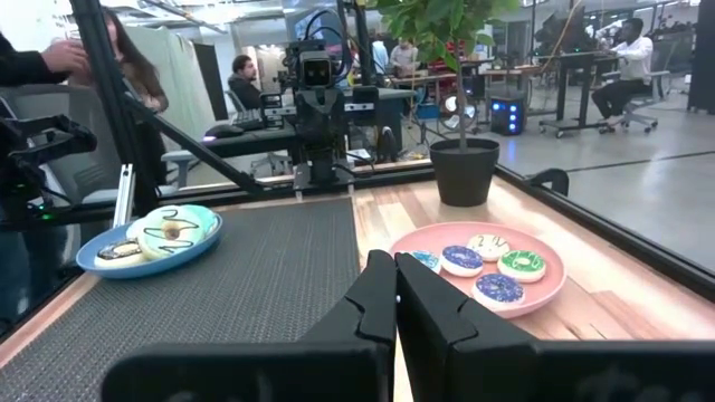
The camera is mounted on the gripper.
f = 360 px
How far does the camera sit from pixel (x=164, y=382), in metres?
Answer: Somewhere near 0.036 m.
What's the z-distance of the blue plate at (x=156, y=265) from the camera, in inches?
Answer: I'd say 18.8 in.
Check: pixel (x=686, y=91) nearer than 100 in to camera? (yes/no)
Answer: No.
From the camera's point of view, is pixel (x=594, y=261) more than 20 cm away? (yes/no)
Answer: Yes.
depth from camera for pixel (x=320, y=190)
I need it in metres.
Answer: Estimated at 0.739 m.
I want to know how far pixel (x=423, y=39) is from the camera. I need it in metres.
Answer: It's about 0.562 m away.
